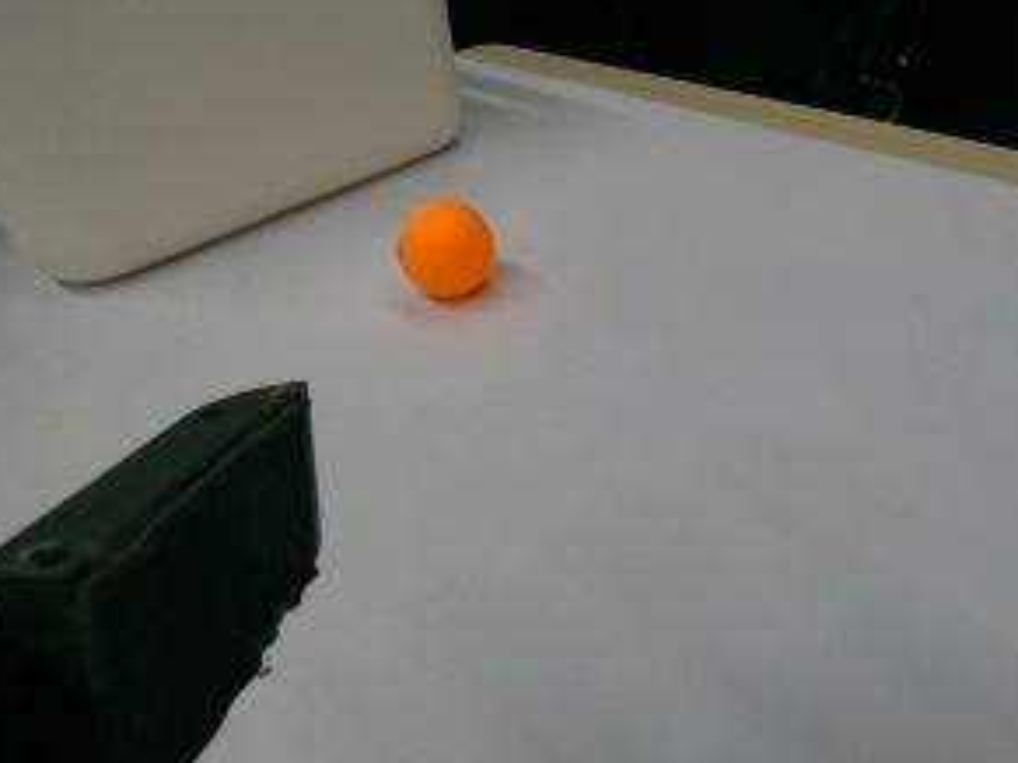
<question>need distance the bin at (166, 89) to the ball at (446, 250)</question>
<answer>15.8 centimeters.</answer>
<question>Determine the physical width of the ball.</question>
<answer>3.8 centimeters.</answer>
